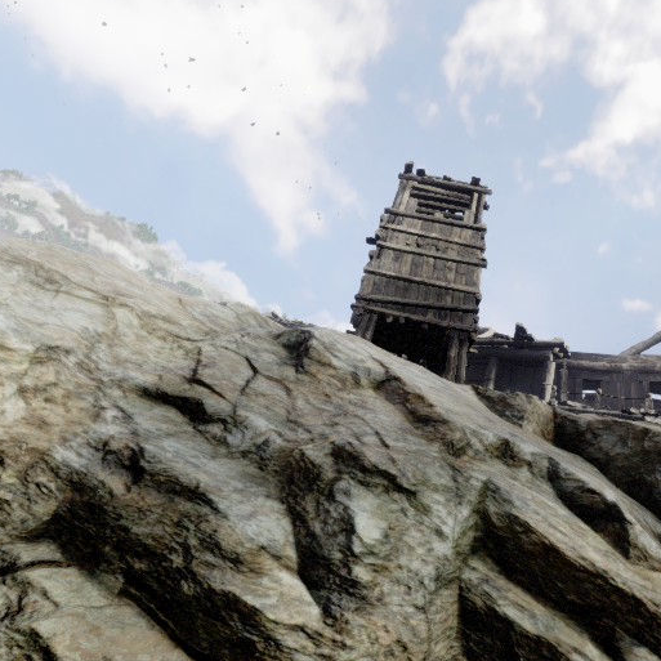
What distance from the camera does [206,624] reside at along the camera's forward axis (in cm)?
243

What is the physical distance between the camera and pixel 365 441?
321 cm

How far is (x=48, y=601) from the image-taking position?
2401 millimetres

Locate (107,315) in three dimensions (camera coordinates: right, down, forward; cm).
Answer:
(-195, -13, 382)

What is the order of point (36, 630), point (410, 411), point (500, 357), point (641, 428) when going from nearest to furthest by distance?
point (36, 630) < point (410, 411) < point (641, 428) < point (500, 357)

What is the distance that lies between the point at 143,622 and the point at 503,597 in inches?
96.1

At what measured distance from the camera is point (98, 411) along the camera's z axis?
3.19m

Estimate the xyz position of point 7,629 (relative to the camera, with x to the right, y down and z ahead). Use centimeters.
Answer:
(-167, 156, 229)

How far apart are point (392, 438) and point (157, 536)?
1786 mm

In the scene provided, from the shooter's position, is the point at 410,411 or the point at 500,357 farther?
the point at 500,357

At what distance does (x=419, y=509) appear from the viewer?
2937 mm

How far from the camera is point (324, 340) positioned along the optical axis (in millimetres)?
4622

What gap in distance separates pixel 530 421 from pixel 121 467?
511 cm

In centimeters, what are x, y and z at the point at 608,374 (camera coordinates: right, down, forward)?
(1175, 185, 1642)

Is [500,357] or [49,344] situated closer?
[49,344]

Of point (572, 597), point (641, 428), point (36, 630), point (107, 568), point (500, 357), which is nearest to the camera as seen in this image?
point (36, 630)

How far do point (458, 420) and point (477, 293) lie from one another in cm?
927

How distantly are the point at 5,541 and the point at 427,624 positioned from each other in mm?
2634

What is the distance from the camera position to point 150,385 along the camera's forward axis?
3534mm

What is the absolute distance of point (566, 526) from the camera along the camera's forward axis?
315 cm

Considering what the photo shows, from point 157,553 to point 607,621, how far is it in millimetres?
3147

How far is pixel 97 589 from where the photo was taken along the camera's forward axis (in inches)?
100

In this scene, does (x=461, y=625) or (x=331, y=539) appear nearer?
(x=331, y=539)
